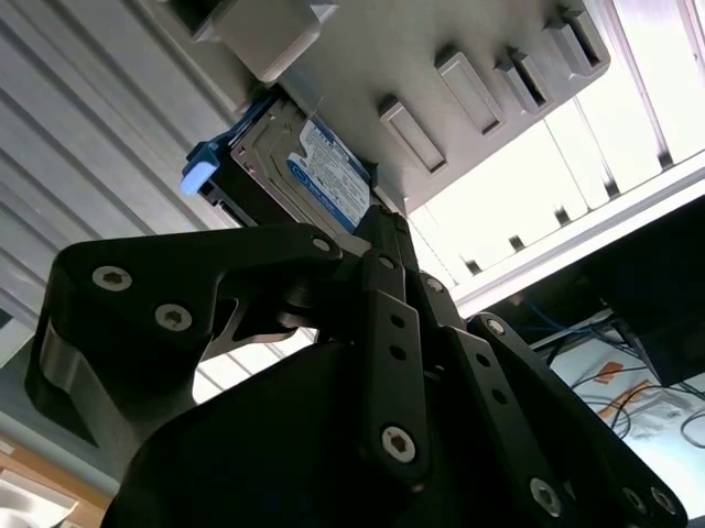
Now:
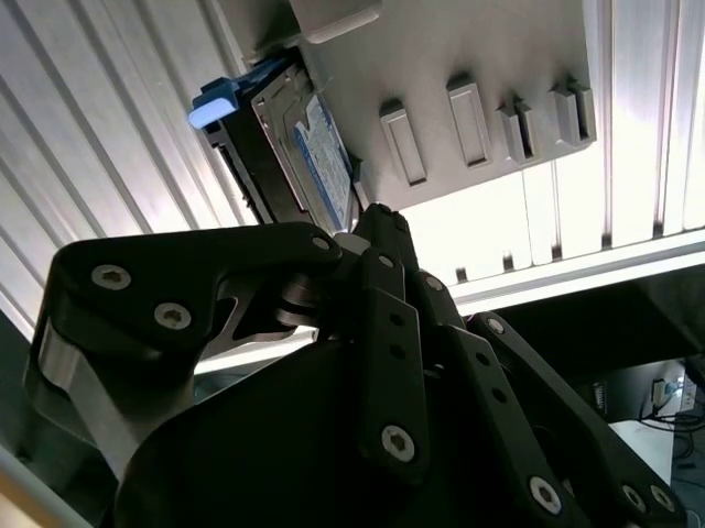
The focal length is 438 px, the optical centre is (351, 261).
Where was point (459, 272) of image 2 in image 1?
[513, 240]
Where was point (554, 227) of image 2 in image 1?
[601, 163]
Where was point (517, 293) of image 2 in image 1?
[582, 243]
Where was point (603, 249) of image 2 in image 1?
[664, 169]
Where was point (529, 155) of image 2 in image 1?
[541, 102]
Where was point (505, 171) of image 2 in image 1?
[523, 126]
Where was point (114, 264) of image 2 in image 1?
on the gripper
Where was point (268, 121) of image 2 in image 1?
[253, 165]
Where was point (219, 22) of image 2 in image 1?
[209, 85]
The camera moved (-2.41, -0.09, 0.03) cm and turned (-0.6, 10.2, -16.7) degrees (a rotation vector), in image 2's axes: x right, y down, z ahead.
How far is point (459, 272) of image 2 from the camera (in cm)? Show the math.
In image 1: (513, 240)
Lens distortion: small
Corrected for the turn = (513, 240) rotated by (0.6, -10.2, 16.7) degrees = (430, 271)
Disparity in x = 430 - 459 = -29 px
Pixels from centre = 430 - 351 = 79 px
Depth = (focal length * move right - pixels from centre * move ahead) / disparity = (438 * (-2.41) - 79 * 0.03) / (-29) = (-1055.58 - 2.37) / (-29) = -1057.95 / (-29) = 36.5 cm
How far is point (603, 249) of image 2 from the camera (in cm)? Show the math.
In image 1: (664, 169)
Lens distortion: small
Corrected for the turn = (664, 169) rotated by (0.6, -10.2, 16.7) degrees = (572, 248)
Disparity in x = 572 - 603 = -31 px
Pixels from centre = 572 - 351 = 221 px
Depth = (focal length * move right - pixels from centre * move ahead) / disparity = (438 * (-2.41) - 221 * 0.03) / (-31) = (-1055.58 - 6.63) / (-31) = -1062.21 / (-31) = 34.3 cm
